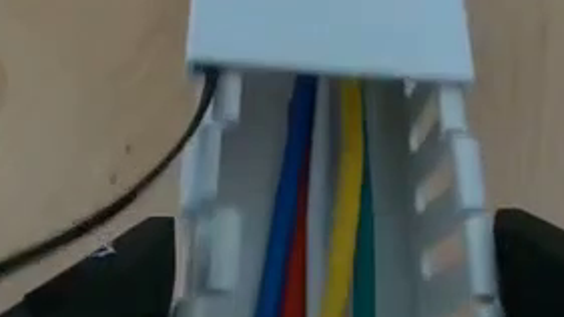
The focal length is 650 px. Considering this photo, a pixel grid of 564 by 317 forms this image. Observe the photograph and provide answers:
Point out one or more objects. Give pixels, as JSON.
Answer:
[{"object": "cables", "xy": [292, 311]}]

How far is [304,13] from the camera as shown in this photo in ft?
0.344

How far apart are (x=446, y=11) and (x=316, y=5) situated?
0.073 ft

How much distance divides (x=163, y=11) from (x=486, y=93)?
0.295 ft

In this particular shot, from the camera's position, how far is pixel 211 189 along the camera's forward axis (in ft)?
0.323

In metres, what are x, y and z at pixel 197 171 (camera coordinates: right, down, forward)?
(-0.013, 0.002, 0.099)

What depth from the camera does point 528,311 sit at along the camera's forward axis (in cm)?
9.3

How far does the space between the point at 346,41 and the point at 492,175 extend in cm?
7.8

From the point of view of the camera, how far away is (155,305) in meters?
0.093

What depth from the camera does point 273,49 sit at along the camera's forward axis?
0.101m

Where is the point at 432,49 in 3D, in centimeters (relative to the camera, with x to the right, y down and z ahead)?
(2.4, -1.8, 10.6)

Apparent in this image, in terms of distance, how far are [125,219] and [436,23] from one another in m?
0.083

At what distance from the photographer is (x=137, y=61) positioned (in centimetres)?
16.7

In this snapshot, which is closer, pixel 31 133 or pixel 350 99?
pixel 350 99

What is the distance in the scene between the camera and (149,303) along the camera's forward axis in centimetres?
8.9

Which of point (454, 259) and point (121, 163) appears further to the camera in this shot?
point (121, 163)

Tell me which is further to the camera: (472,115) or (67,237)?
(472,115)

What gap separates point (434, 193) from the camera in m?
0.109
